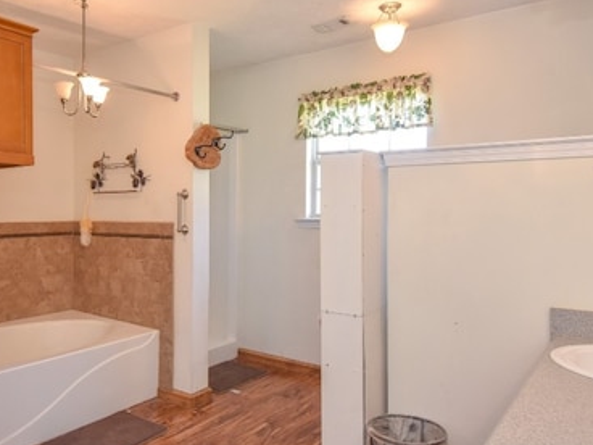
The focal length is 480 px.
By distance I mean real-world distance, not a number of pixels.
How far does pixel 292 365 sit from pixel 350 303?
193 cm

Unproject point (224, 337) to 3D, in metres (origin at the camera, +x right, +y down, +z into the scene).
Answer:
(-0.66, 1.03, 4.33)

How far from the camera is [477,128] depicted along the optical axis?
3.36 meters

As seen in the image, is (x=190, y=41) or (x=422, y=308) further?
(x=190, y=41)

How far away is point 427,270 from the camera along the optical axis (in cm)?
242

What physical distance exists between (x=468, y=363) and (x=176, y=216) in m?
1.94

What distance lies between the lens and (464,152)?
2.32 metres

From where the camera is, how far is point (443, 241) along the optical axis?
7.83 feet

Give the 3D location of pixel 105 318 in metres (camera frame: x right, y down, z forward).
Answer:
(-1.49, 0.75, 3.59)

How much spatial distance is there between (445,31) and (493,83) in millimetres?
488

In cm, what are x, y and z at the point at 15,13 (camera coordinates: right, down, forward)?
(-183, -136, 288)

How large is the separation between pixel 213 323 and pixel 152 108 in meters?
1.96

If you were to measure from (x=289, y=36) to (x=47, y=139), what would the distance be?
2105mm

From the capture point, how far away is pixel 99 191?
3.71 meters

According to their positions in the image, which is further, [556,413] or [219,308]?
[219,308]

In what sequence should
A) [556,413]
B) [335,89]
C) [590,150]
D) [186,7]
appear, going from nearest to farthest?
[556,413], [590,150], [186,7], [335,89]

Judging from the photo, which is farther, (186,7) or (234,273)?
(234,273)

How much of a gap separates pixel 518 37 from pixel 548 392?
244 cm

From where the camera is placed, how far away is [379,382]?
2.51 metres

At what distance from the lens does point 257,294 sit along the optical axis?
4262 millimetres

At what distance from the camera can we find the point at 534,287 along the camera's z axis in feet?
7.28

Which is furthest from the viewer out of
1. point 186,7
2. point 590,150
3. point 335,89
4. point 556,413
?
point 335,89

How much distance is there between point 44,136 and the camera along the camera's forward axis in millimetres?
3704
